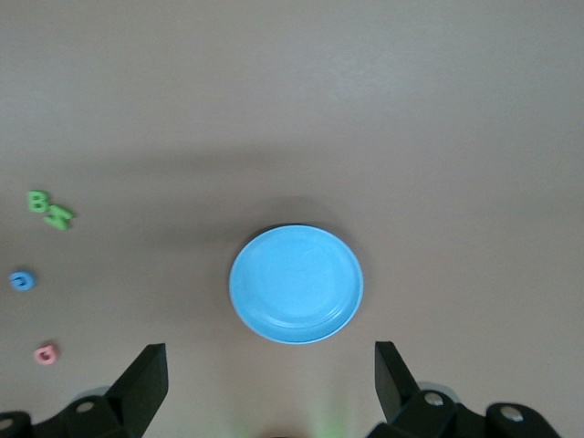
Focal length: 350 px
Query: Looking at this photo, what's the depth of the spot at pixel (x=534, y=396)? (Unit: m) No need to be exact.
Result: 0.61 m.
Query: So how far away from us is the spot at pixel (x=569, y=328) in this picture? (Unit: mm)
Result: 574 mm.
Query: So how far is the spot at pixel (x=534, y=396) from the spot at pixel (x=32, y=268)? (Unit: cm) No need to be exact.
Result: 87 cm.
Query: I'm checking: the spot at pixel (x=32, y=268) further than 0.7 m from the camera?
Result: No.
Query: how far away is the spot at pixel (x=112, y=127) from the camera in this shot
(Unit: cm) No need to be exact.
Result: 48 cm.
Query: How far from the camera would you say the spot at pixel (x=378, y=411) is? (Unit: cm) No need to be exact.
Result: 63 cm.
